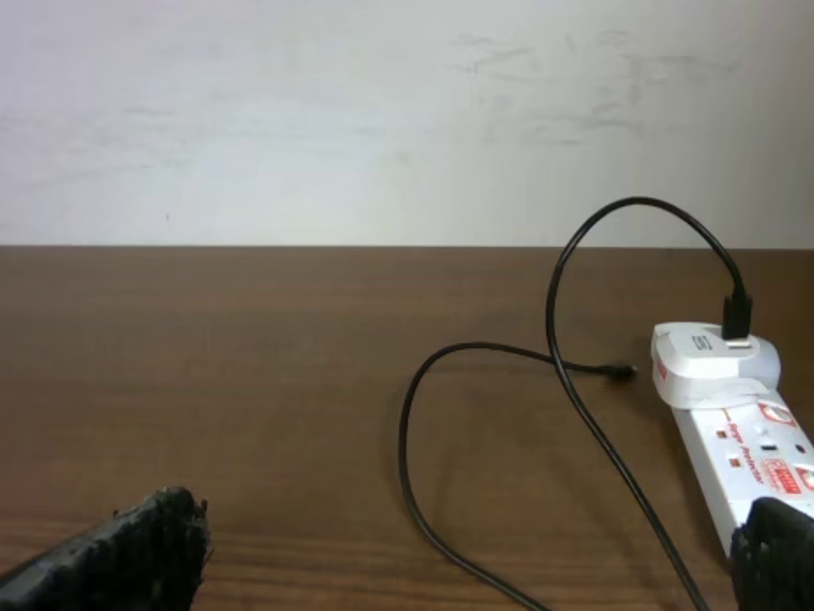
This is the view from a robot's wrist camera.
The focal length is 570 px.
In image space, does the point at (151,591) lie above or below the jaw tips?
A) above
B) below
B
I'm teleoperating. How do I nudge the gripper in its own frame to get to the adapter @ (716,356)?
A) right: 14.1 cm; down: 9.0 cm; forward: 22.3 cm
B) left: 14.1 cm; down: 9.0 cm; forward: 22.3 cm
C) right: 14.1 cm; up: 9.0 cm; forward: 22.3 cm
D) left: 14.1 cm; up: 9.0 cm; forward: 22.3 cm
A
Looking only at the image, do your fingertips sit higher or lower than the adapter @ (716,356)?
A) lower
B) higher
A
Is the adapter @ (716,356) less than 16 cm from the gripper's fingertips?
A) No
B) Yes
A
